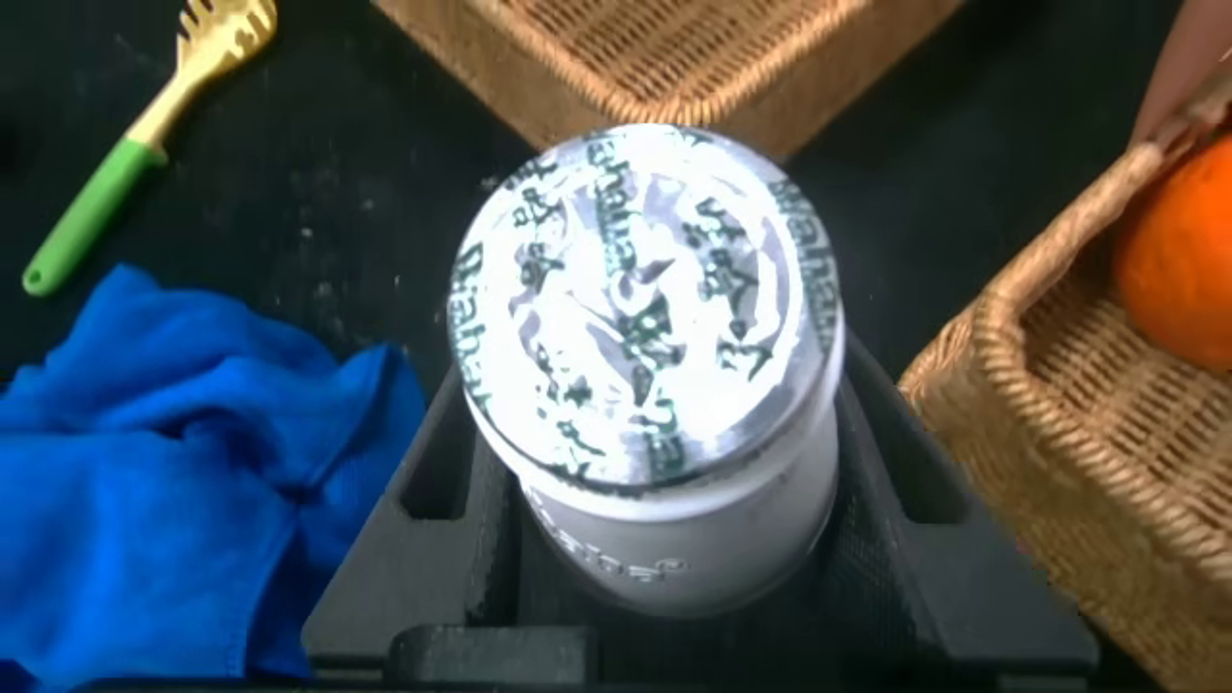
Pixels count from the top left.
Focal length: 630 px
1. How wide does the hand have to open to take the foil cap?
a) 0.04 m
b) 0.02 m
c) 0.09 m
d) 0.01 m
a
